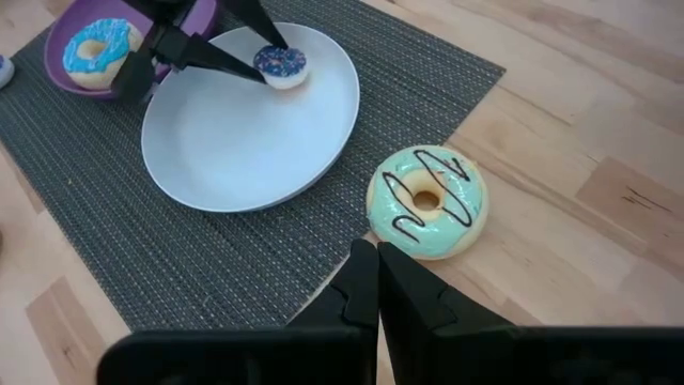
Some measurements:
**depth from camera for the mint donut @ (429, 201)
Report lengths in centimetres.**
The camera is 25.3 cm from the mint donut @ (429, 201).

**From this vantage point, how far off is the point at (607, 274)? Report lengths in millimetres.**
It's roughly 223 mm from the lens.

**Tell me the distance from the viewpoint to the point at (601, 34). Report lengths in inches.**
Maybe 11.6 in.

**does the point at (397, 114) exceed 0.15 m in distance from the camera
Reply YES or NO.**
YES.

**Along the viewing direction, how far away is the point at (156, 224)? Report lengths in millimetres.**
Around 296 mm.

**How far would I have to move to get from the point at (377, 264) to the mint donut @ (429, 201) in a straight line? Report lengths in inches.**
Somewhere around 6.9 in.

